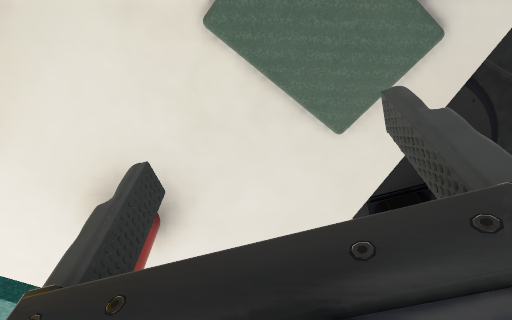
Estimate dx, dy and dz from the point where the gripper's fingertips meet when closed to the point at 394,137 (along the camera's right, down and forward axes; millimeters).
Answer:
(54, -3, -18)

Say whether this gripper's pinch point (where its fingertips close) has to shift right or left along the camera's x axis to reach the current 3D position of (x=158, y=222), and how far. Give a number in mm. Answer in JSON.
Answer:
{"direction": "left", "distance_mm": 113}

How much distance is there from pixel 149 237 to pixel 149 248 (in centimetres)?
1.1

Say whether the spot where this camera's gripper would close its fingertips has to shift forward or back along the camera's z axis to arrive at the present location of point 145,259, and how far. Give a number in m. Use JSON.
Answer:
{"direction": "forward", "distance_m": 0.174}

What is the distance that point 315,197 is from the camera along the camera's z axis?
0.36m

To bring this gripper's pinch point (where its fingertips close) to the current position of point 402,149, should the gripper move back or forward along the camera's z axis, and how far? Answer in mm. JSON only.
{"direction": "back", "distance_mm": 26}

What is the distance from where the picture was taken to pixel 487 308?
0.04 metres

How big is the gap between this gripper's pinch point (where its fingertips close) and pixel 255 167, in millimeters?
187

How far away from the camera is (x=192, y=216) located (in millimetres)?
376

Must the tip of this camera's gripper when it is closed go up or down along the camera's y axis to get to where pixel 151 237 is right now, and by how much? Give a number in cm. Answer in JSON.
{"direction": "down", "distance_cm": 8.8}

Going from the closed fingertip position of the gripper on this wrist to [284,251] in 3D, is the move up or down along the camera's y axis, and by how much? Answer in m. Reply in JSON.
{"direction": "down", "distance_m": 0.025}

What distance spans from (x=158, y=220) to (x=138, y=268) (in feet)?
0.23

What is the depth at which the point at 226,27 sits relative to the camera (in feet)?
0.86

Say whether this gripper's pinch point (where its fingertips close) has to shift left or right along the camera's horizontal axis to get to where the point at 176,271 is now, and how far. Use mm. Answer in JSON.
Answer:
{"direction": "left", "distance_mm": 20}

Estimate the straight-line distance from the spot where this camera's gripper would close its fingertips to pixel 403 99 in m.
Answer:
0.06

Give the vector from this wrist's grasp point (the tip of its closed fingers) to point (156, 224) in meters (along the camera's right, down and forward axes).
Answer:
(-0.113, 0.078, 0.210)

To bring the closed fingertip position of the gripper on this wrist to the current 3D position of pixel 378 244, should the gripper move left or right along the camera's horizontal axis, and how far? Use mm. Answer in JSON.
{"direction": "right", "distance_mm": 18}

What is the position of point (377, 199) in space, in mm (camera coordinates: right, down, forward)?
(368, 120, 1005)

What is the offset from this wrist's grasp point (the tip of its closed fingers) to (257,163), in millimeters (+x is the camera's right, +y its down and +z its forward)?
(-2, 10, 184)
